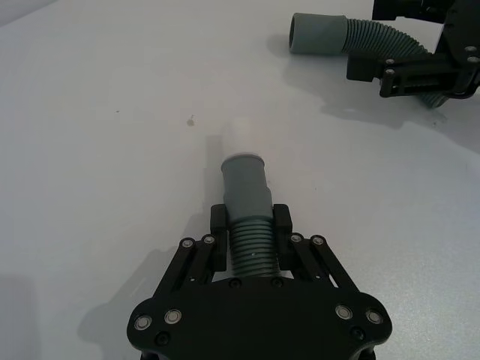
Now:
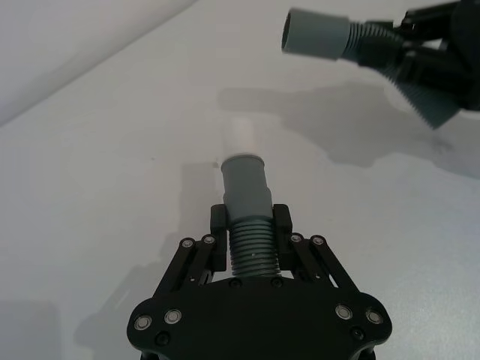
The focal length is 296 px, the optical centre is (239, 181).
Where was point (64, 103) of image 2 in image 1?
[13, 37]
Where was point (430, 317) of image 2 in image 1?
[422, 297]
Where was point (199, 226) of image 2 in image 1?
[169, 187]
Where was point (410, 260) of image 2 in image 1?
[403, 236]
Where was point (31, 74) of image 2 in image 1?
out of view
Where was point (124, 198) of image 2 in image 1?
[81, 150]
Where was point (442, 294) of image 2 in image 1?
[436, 273]
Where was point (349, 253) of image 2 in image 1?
[338, 226]
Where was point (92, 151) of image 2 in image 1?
[46, 96]
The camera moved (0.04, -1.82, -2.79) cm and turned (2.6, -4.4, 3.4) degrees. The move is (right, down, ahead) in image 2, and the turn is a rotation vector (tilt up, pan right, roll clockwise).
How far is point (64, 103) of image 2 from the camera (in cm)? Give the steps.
In image 1: (13, 37)
Lens distortion: small
Without the rotation = (13, 37) rotated by (-2.6, 4.4, -3.4) degrees = (44, 72)
Shift in y = 72 - 103 = -31 px
Pixels from centre = 72 - 181 = -109 px
Depth = (focal length * move down - pixels from centre * move ahead) / shift = (296 * (-1.82) - (-109) * (-2.79)) / (-31) = (-538.72 - 304.11) / (-31) = -842.83 / (-31) = 27.2 cm
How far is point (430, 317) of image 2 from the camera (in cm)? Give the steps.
In image 1: (422, 297)
Lens distortion: small
Without the rotation = (422, 297) rotated by (-2.6, 4.4, -3.4) degrees = (467, 307)
Shift in x = 467 - 430 = 37 px
Pixels from centre = 467 - 239 = 228 px
Depth = (focal length * move right - pixels from centre * move ahead) / shift = (296 * 0.04 - 228 * (-2.79)) / 37 = (11.84 - (-636.12)) / 37 = 647.96 / 37 = 17.5 cm
